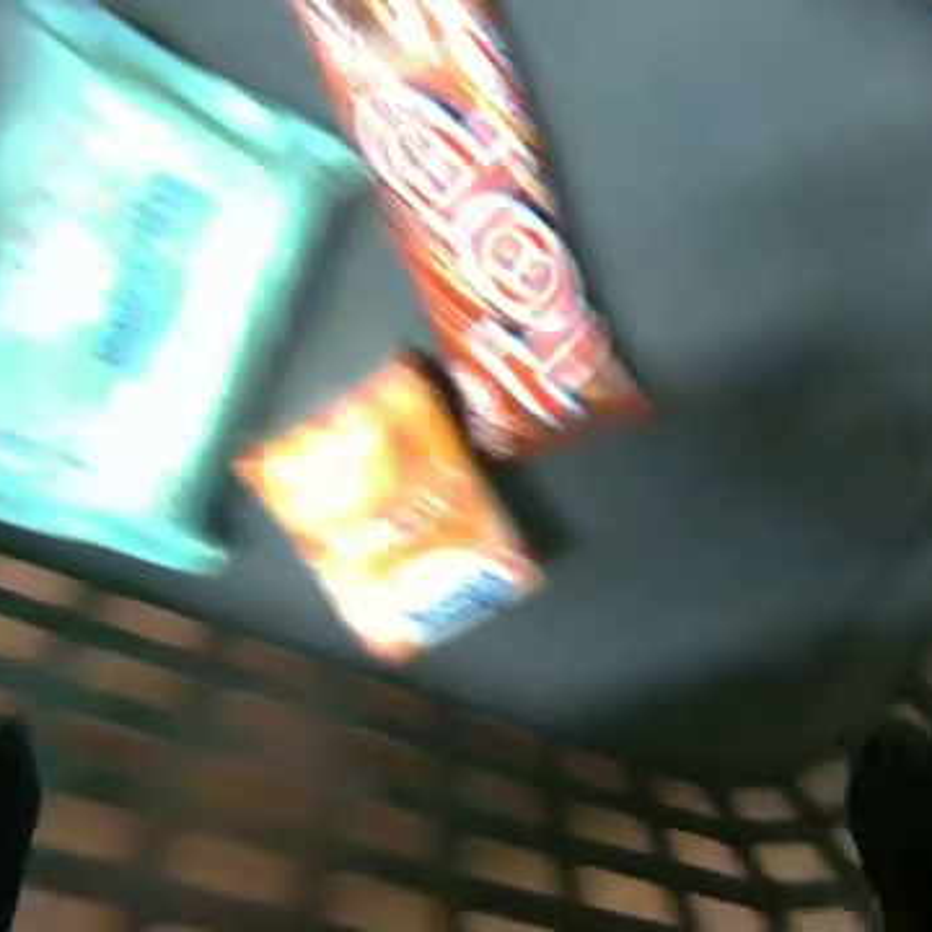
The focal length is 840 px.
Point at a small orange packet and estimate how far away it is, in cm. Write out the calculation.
Location: (387, 506)
Endpoints: (310, 571), (480, 462)
Apparent size = sqrt((480 - 310)**2 + (571 - 462)**2) = 202 px
Real size ~ 5.6 cm
Distance from the camera = focal length * real size / apparent size = 840 * 5.6 / 202 = 23.3 cm
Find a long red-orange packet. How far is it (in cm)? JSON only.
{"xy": [469, 210], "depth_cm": 21.5}
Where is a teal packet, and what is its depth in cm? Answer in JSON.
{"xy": [94, 286], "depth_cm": 21.2}
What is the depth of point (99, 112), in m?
0.202
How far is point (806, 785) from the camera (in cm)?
29.0
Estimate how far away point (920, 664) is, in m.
0.282
